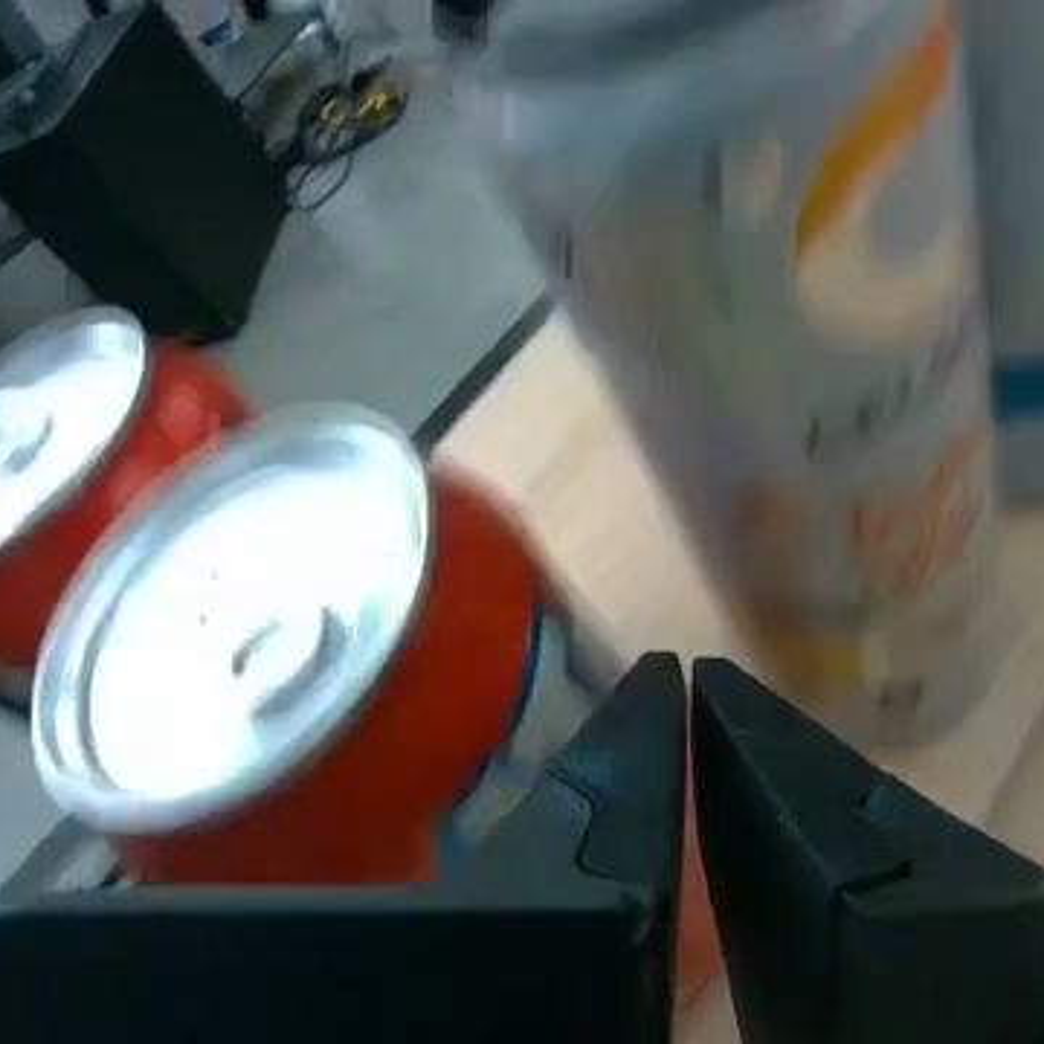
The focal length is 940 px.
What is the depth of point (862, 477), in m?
0.122
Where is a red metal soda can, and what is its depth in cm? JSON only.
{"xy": [311, 697], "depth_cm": 9.6}
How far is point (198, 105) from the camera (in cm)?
224.8
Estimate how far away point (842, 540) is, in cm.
13.3
